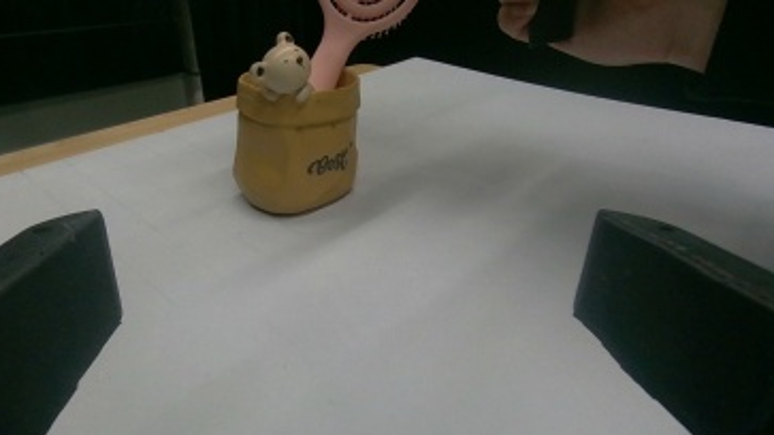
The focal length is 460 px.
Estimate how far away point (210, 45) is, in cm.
180.8
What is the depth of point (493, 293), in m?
0.241
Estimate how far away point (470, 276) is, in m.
0.253
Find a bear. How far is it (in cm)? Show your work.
Pixel: (282, 67)
Edges: (265, 53), (308, 95)
Apparent size = sqrt((308 - 265)^2 + (95 - 53)^2) = 60 px
Actual size: about 3.1 cm
Distance from the camera = focal length * actual size / apparent size = 460 * 3.1 / 60 = 23.8 cm
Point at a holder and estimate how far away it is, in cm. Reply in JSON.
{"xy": [297, 150], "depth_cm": 27.5}
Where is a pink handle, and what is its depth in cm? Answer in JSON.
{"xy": [342, 50], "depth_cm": 29.5}
